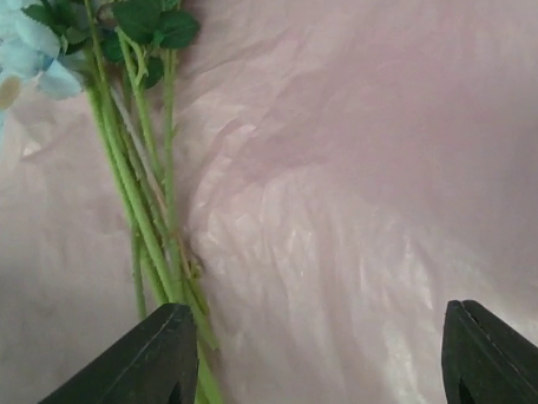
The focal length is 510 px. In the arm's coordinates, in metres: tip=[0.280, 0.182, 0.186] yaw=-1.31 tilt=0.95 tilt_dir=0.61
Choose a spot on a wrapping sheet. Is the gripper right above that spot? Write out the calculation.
Wrapping sheet: pixel (433, 69)
Where the gripper would land: (493, 358)
Error right in the image ≈ -0.012 m
Error up in the image ≈ 0.161 m
Image right, in the arm's axes = (cos(yaw), sin(yaw)) = (cos(-1.31), sin(-1.31)) = (0.258, -0.966)
Image up, in the arm's axes = (-sin(yaw), cos(yaw)) = (0.966, 0.258)
Move = error right * image right + error up * image up = -0.012 * (0.258, -0.966) + 0.161 * (0.966, 0.258) = (0.152, 0.053) m
New position = tip + move = (0.280, 0.182) + (0.152, 0.053) = (0.432, 0.235) m
Distance to move = sqrt(0.152^2 + 0.053^2) = 0.161 m
Lined up (within 0.02 m)? 0.161 >= 0.02, so no
